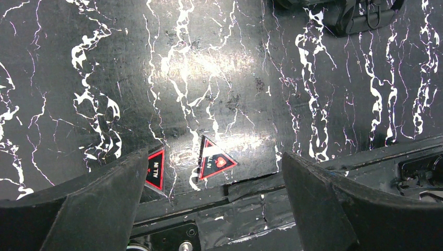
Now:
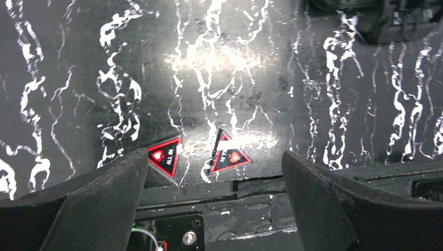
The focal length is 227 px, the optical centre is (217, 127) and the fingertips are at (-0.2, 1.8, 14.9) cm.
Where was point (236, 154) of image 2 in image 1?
[221, 158]
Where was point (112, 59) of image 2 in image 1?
[85, 80]
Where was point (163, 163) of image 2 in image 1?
[150, 177]
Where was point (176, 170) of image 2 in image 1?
[164, 182]
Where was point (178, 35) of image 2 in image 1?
[150, 48]
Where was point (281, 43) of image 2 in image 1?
[253, 45]
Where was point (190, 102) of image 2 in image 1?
[170, 113]
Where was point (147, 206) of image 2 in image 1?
[140, 222]
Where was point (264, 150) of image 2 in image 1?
[249, 151]
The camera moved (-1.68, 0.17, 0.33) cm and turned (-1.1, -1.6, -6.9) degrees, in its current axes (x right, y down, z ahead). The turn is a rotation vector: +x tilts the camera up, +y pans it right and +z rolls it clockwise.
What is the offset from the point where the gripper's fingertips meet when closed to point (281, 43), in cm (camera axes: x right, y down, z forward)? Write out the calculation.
Match in image 1: (253, 45)
Lens distortion: small, but there's too little parallax to triangulate reliably
Depth by eye ≈ 33.3 cm
Right of the camera = (x − centre x) × depth ÷ focal length = (281 − 217) × 33.3 ÷ 227 = 9.4 cm
Down from the camera = (y − centre y) × depth ÷ focal length = (43 − 127) × 33.3 ÷ 227 = -12.3 cm
Offset = (right, down, depth) − fingertips = (9.4, -12.3, 33.3) − (-0.2, 1.8, 14.9) = (9.6, -14.1, 18.4) cm
Between the fingers? no
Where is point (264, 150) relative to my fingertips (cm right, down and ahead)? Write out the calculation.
Match in image 1: (249, 151)
Lens distortion: small
With the camera's turn undone = (249, 151) rotated by (1.1, 1.6, 6.9) degrees = (253, 151)
Shift in x = 253 − 264 = -11 px
Pixels from centre = 253 − 217 = 36 px
Depth = (focal length × move right − pixels from centre × move ahead) ÷ shift = (227 × (-1.68) − 36 × 0.33) ÷ (-11) = (-381.36 − 11.88) ÷ (-11) = -393.24 ÷ (-11) = 35.7 cm
Right of the camera = (x − centre x) × depth ÷ focal length = (264 − 217) × 35.7 ÷ 227 = 7.4 cm
Down from the camera = (y − centre y) × depth ÷ focal length = (150 − 127) × 35.7 ÷ 227 = 3.6 cm
Offset = (right, down, depth) − fingertips = (7.4, 3.6, 35.7) − (-0.2, 1.8, 14.9) = (7.6, 1.8, 20.8) cm
Between the fingers? no
